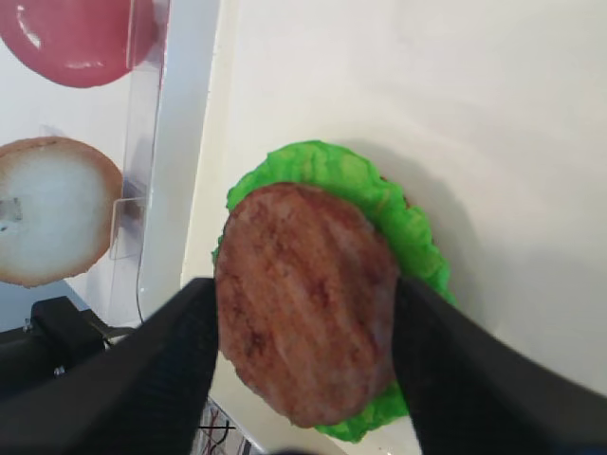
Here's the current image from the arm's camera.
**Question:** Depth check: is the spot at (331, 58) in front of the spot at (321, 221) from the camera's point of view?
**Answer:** No.

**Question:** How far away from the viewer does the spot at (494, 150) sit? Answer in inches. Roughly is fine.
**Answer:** Approximately 6 in.

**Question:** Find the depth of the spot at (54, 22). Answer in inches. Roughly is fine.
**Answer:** Approximately 9 in.

